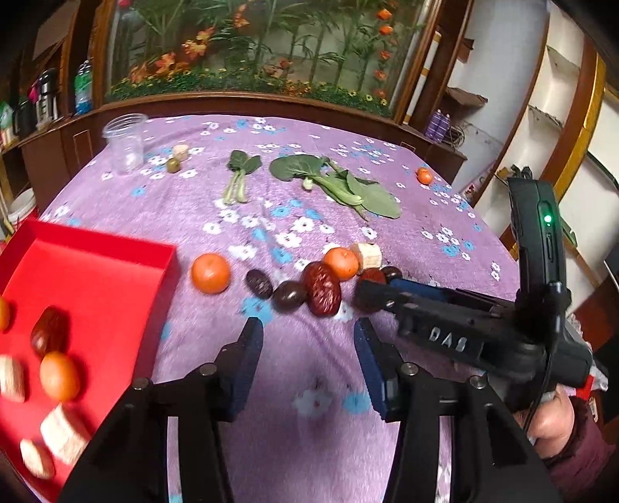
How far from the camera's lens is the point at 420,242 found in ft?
1.041

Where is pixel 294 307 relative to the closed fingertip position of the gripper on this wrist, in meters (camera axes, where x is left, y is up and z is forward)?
(0.011, -0.001, 0.054)

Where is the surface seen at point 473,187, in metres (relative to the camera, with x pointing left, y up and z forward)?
(-1.049, 0.467, 1.196)

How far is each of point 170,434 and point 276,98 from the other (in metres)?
1.308

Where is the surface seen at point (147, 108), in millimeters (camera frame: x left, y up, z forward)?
(824, 778, 821)

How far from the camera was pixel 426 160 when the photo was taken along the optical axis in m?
1.329

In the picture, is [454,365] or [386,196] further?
[386,196]

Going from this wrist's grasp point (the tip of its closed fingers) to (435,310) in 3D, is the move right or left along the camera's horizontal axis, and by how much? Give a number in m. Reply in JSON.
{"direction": "right", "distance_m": 0.064}

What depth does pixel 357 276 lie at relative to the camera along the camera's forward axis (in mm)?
239

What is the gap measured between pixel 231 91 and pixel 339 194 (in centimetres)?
109.5

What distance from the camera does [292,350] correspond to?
17.1 cm

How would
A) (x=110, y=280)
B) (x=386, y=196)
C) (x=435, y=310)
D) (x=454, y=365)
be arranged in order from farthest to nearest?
(x=386, y=196)
(x=454, y=365)
(x=110, y=280)
(x=435, y=310)

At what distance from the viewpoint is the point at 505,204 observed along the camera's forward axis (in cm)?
103.7

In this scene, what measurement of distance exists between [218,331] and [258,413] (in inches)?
2.71

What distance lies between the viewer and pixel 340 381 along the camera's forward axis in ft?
0.526

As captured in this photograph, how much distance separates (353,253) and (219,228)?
14.3cm

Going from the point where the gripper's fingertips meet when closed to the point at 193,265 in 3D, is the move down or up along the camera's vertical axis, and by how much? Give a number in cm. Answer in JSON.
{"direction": "up", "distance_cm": 3.1}

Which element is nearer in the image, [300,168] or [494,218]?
[300,168]

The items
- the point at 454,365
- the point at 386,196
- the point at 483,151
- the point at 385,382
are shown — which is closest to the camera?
the point at 385,382

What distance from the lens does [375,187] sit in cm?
39.5

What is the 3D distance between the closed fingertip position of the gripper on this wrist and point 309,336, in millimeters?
58

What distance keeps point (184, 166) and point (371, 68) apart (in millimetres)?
1363

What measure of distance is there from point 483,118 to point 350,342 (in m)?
1.892

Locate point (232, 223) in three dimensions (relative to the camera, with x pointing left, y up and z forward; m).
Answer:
(0.084, 0.041, 0.252)

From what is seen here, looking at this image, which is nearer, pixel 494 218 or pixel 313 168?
pixel 313 168

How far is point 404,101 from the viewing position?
1160 millimetres

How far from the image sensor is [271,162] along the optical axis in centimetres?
37.6
